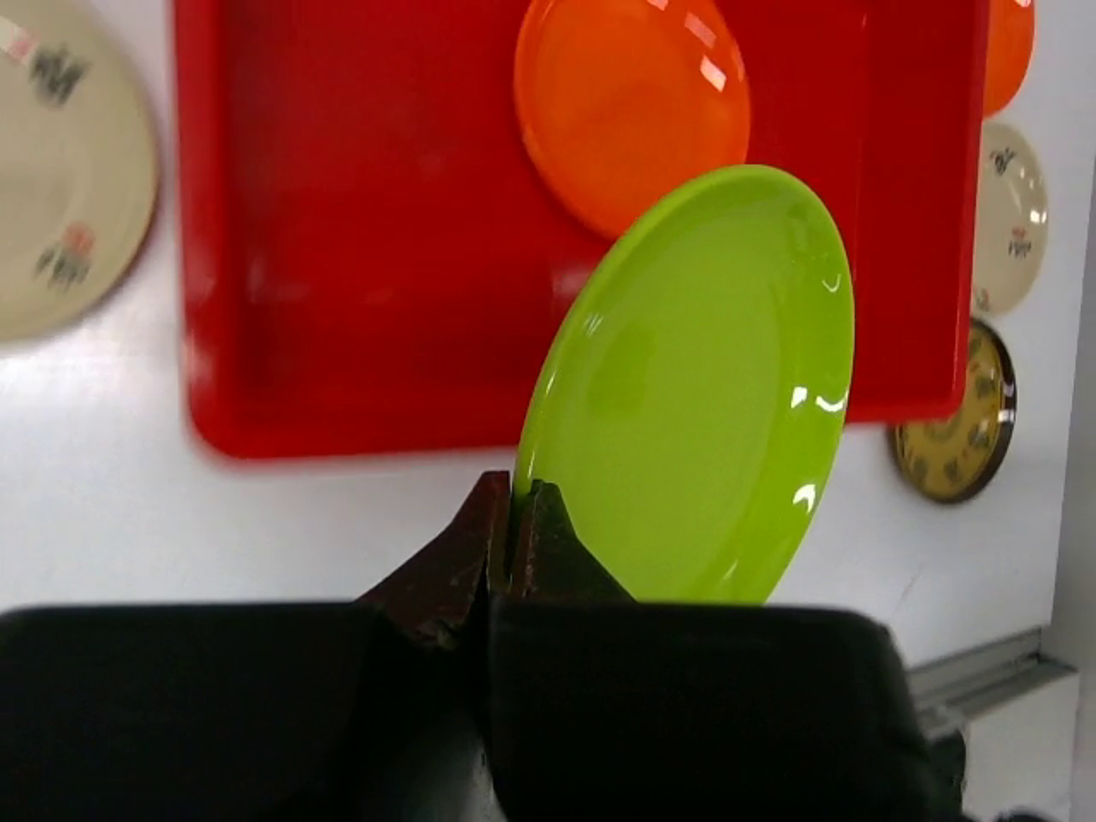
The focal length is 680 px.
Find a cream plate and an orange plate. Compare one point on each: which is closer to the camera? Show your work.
Cream plate: at (1011, 240), depth ≈ 55.8 cm
Orange plate: at (629, 86), depth ≈ 35.7 cm
Comparison: 35.7 < 55.8
Answer: orange plate
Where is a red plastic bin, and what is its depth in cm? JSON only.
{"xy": [386, 266], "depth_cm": 32.2}
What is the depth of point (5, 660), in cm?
3.2
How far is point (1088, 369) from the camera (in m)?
0.639
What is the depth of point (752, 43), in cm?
41.2
